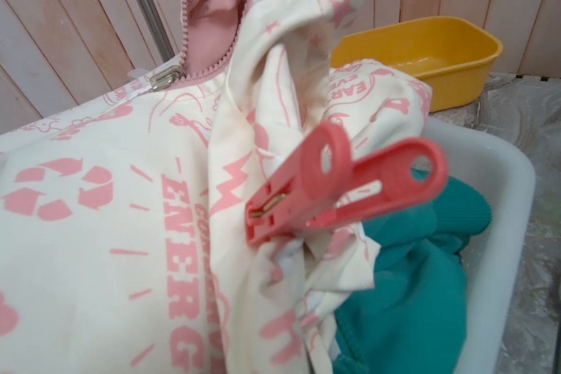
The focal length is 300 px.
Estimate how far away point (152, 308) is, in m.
0.08
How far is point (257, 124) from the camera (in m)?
0.10
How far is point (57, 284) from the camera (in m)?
0.07
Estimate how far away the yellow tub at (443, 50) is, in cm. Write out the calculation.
Real size ~ 18.3 cm
Edges: (370, 30), (485, 81)
Size in the image = sqrt((485 - 370)**2 + (81 - 30)**2) = 126 px
Depth = focal length * real size / size in the image = 300 * 18.3 / 126 = 43.6 cm
